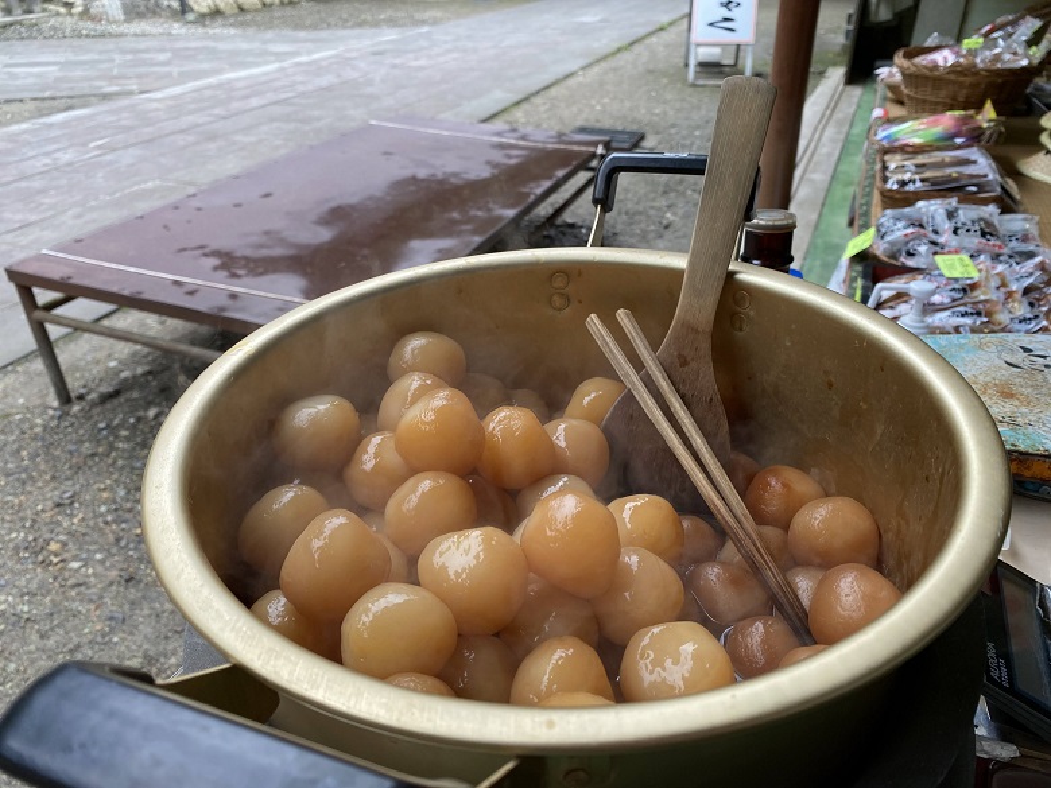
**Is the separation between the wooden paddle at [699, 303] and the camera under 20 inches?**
No.

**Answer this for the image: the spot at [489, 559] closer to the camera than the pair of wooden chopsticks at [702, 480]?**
Yes.

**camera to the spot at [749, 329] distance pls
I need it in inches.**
29.4 inches.

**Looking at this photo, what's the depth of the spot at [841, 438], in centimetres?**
72.2 centimetres.

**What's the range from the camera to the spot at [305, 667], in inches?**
19.5 inches.

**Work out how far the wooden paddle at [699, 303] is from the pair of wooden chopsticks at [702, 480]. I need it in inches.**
4.8 inches.

